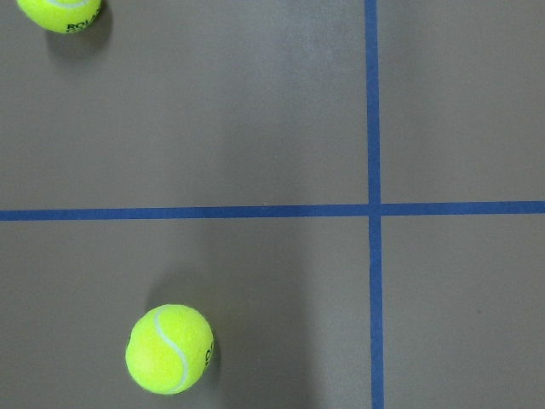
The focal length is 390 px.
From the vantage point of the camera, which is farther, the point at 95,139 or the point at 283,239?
the point at 95,139

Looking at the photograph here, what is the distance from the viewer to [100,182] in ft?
1.194

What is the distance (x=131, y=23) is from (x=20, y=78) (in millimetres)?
122

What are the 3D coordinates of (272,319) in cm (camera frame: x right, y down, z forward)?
(-0.1, 10.2, 34.2)

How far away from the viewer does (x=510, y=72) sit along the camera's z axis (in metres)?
0.319

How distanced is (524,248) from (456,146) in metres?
0.099

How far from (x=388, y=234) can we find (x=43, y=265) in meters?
0.319

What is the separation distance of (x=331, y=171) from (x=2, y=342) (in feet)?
1.152

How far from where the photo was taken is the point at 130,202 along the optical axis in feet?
1.181

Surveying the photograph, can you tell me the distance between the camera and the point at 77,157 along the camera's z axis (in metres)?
0.367

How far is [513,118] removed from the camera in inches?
12.54

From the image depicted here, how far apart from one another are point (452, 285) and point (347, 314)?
0.090m

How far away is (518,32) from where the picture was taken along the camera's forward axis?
1.045 feet

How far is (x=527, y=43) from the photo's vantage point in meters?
0.318

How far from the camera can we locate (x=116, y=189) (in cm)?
36.2

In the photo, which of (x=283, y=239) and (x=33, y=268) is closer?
(x=283, y=239)

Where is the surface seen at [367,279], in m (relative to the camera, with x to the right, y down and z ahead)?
(0.080, 0.064, 0.332)

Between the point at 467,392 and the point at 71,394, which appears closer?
the point at 467,392

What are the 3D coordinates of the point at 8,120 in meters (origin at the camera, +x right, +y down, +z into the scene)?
(-0.254, -0.080, 0.377)

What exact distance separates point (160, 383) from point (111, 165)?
19.4 centimetres

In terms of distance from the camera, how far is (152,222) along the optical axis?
0.357m
